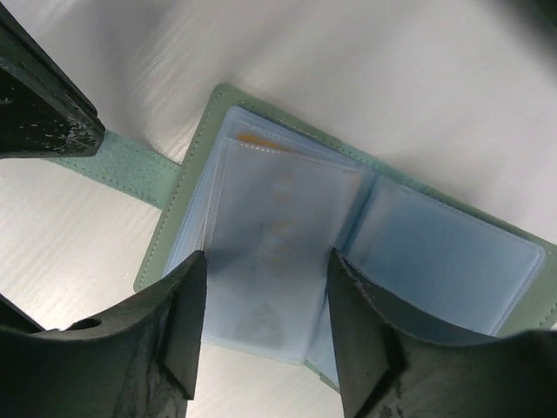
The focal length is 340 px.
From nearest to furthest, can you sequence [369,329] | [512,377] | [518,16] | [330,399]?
[512,377]
[369,329]
[518,16]
[330,399]

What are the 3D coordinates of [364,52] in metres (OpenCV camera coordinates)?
(0.036, -0.066, 0.141)

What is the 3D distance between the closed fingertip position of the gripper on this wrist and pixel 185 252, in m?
0.04

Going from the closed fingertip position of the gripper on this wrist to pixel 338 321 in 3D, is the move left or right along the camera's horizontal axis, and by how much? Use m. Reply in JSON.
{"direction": "right", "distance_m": 0.026}

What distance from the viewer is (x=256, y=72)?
0.464 feet

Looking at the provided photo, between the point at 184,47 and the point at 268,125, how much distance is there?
4.7 centimetres

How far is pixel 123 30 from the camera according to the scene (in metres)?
0.14

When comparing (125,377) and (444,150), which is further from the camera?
(444,150)

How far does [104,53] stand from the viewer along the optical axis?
13.8 cm

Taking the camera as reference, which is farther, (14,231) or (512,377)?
(14,231)

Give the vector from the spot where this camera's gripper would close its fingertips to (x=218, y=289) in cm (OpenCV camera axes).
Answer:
(-2.2, 1.4, 0.1)

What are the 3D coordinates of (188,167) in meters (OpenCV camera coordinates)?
(-0.038, -0.019, 0.144)

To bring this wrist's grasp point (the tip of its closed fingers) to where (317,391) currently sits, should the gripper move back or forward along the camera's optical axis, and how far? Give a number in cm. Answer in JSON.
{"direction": "forward", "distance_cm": 2.9}

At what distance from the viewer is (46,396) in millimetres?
46

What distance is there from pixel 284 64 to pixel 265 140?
3.3cm

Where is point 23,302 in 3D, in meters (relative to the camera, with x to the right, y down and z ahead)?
(-0.124, 0.044, 0.163)

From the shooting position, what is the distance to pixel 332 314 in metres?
0.14

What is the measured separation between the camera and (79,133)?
112 millimetres

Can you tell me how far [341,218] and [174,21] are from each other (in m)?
0.10

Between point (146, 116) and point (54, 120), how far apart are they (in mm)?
46

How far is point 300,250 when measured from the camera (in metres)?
0.15

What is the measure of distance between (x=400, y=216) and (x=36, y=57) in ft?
0.46

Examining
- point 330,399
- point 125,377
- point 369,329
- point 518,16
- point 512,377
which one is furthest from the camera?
point 330,399

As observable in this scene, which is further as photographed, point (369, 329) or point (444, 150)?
point (444, 150)

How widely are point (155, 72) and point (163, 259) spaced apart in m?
0.08

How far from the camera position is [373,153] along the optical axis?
0.494 ft

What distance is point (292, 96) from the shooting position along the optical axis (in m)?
0.14
